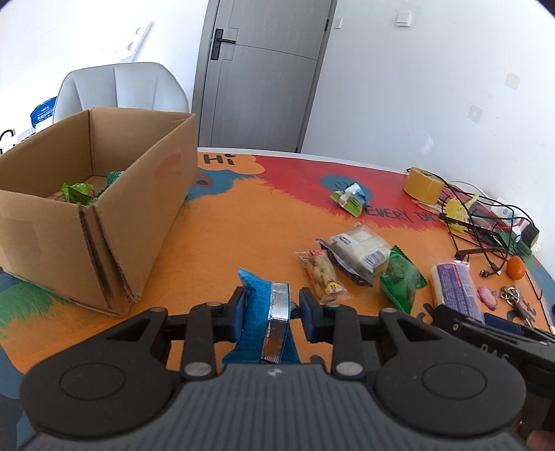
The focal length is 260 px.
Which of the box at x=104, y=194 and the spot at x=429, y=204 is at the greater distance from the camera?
The spot at x=429, y=204

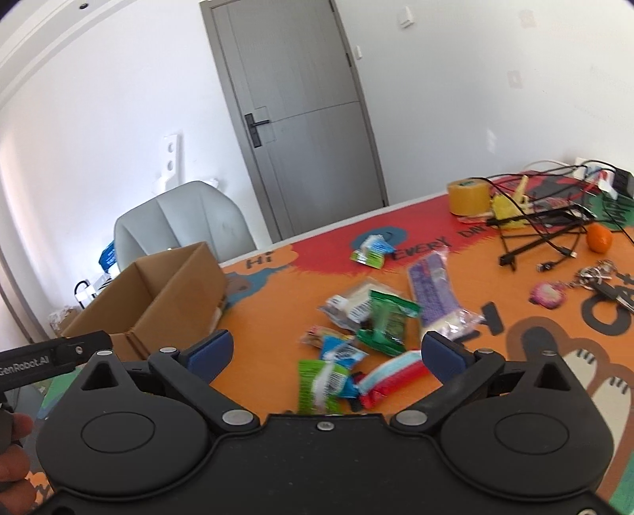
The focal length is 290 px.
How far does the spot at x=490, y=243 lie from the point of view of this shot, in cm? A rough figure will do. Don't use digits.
Thirty-six centimetres

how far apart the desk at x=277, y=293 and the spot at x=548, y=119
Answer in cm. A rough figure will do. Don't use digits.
Seventy-five centimetres

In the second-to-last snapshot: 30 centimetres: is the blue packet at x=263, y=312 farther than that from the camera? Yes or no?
No

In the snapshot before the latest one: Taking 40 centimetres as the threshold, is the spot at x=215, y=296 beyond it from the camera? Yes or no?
No

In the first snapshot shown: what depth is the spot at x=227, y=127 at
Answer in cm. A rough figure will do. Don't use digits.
One hundred sixty-seven centimetres

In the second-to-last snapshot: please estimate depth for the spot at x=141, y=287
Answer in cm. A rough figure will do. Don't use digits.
Fifteen centimetres

